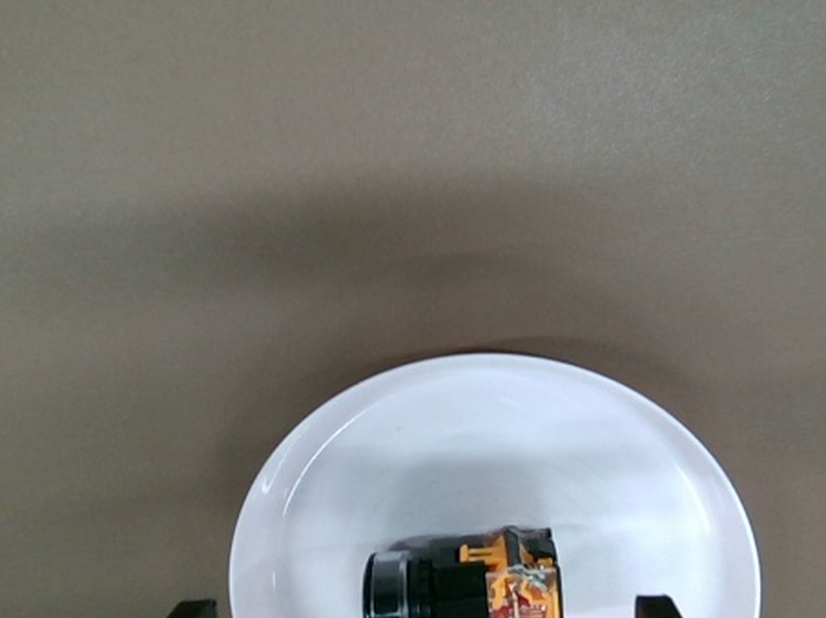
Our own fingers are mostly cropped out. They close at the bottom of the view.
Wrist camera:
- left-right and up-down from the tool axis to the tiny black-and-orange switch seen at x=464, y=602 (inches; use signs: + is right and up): [0.3, -1.4]
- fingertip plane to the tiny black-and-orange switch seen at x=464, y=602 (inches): 2.9
